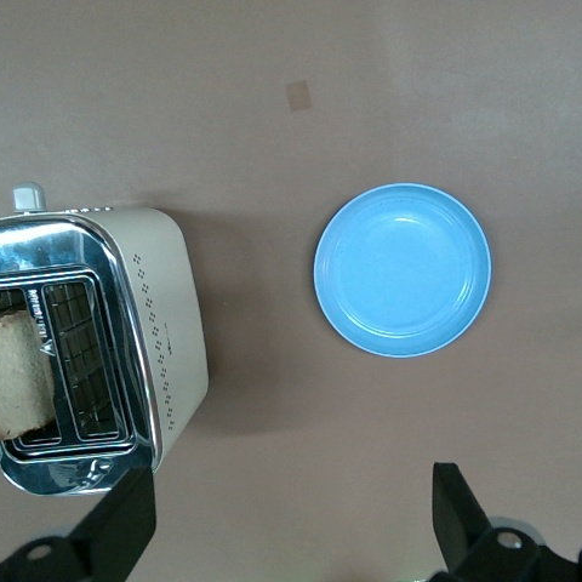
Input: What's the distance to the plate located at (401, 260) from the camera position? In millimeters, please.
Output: 541 mm
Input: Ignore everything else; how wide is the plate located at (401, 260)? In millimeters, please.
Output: 198 mm
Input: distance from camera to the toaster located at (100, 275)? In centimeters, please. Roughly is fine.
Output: 37 cm
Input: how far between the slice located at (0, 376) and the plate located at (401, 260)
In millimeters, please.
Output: 400 mm
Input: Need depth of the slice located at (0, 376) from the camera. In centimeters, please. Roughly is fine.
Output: 37 cm
